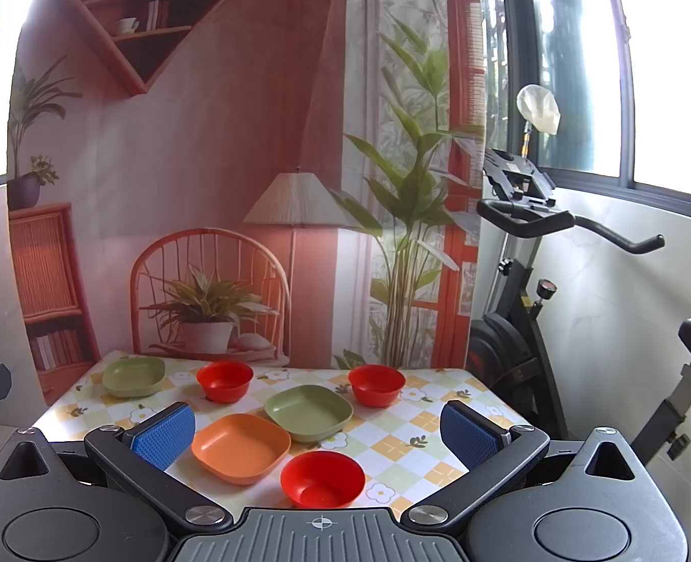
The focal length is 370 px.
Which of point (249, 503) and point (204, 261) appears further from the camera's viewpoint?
point (204, 261)

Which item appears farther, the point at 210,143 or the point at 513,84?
the point at 513,84

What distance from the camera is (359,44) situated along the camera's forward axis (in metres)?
0.80

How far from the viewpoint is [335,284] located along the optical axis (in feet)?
3.16

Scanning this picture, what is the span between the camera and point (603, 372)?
37.18 inches

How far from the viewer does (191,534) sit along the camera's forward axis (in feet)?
0.15

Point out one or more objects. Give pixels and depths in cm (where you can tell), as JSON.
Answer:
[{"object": "exercise bike", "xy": [514, 297], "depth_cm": 100.8}, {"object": "table", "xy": [432, 416]}]

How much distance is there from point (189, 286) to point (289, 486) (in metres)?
0.58

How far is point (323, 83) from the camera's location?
808 mm

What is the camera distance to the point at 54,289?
776 mm

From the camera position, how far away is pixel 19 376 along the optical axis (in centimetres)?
106.2

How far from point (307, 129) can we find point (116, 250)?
54.1cm

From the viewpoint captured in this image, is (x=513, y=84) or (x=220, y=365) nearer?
(x=220, y=365)

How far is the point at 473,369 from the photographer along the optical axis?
1.17 m

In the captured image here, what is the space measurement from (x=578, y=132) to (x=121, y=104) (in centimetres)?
154.2

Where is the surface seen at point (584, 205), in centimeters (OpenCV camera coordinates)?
(77.0, -25.7, 102.9)

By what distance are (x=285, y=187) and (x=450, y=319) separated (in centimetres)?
56.3

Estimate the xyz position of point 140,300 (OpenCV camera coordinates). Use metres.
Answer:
(-0.517, 0.041, 0.862)
